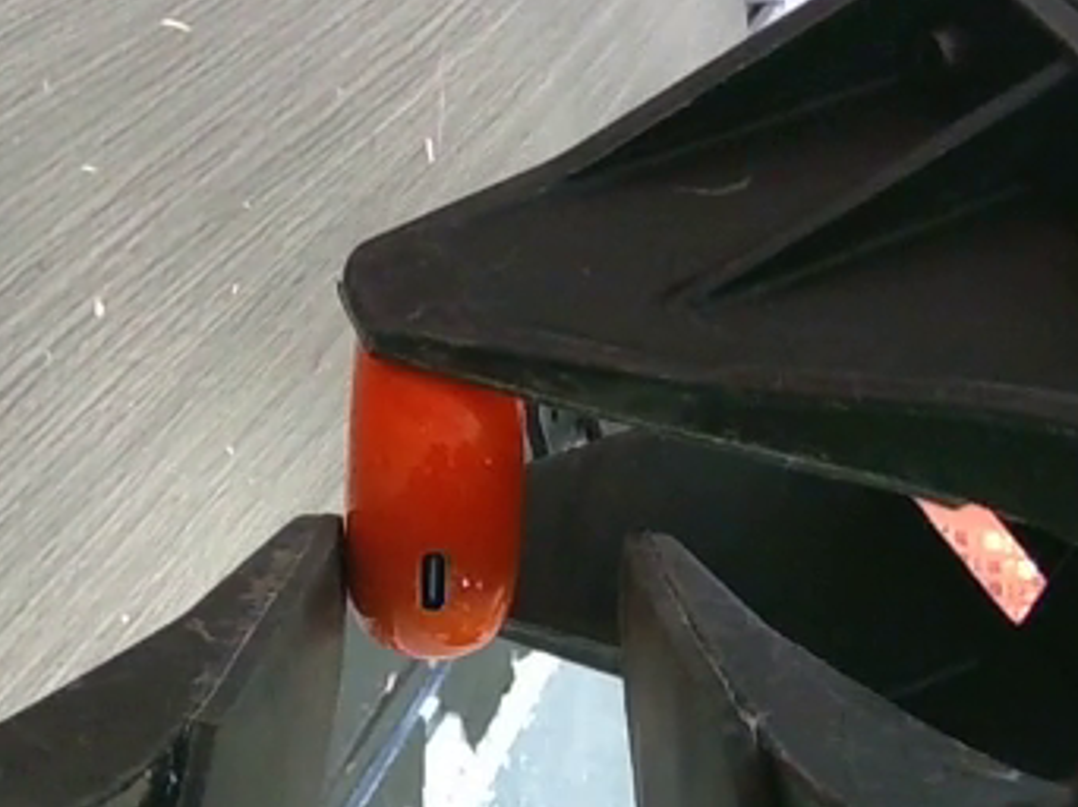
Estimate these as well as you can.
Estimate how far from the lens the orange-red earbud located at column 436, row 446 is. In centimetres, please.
13.2 cm
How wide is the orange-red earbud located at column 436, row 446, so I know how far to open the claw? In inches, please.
0.8 in
